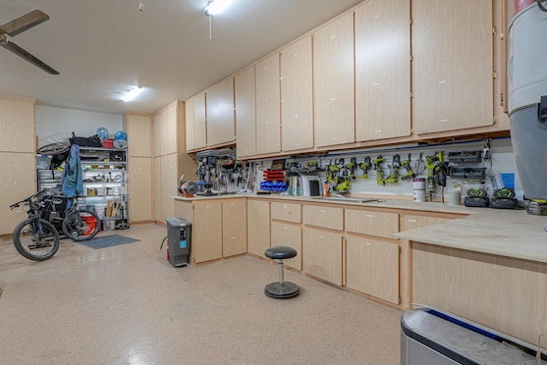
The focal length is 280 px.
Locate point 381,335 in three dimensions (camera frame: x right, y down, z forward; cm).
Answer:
(86, 121, 227)

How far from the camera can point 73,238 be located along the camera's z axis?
5.55 meters

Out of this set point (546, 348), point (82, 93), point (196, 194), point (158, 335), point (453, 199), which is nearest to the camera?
point (546, 348)

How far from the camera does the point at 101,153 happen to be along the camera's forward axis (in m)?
7.31

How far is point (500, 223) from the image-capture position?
1639 millimetres

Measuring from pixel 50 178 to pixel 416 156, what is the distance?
7699mm

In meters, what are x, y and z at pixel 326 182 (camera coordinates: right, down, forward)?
(0.73, 0.01, 3.91)

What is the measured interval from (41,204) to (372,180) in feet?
19.0

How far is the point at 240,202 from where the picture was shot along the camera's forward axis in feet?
14.6

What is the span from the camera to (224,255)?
4.29 meters

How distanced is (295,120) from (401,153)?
1.45 meters

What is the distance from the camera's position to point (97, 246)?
519 cm

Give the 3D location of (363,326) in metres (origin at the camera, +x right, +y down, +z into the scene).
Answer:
(0.76, 1.21, 2.40)

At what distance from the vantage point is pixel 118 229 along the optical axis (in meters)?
6.91

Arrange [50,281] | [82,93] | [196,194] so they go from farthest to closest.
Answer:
[82,93]
[196,194]
[50,281]

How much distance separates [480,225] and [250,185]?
415 cm

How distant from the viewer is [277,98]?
4184mm

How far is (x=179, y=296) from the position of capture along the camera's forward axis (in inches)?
118

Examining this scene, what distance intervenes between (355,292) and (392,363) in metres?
1.12

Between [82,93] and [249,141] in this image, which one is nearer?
[249,141]

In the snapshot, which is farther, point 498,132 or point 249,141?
point 249,141

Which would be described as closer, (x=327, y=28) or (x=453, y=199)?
(x=453, y=199)

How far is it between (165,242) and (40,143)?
14.4 feet
